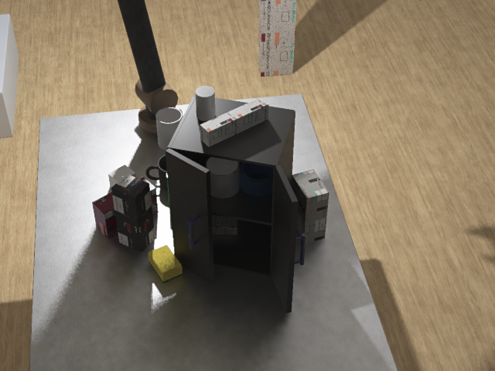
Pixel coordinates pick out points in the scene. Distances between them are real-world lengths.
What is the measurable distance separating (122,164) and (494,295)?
4.513 ft

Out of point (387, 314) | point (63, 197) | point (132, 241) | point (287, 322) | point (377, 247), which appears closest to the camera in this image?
point (287, 322)

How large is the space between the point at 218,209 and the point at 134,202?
21.6 cm

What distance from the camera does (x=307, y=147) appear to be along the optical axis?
8.307 ft

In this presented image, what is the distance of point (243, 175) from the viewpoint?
81.56 inches

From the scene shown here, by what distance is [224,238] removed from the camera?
223.8 cm

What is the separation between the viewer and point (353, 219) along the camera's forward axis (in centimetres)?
315.3

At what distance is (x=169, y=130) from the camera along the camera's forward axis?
8.076ft

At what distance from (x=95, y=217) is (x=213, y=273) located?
380mm

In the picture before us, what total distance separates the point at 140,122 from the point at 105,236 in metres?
0.475

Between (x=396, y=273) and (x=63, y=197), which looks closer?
(x=63, y=197)

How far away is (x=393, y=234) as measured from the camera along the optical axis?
121.78 inches

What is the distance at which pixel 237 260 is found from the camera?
2178mm

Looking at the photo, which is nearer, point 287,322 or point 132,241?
point 287,322

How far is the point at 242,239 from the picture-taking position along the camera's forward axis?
2234 mm

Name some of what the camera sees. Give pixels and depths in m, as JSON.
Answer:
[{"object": "mug", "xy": [167, 124], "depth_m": 2.447}]

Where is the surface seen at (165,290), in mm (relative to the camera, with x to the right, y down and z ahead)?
(-209, 268, 2114)

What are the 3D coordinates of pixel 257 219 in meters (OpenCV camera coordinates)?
(0.024, 0.083, 2.025)
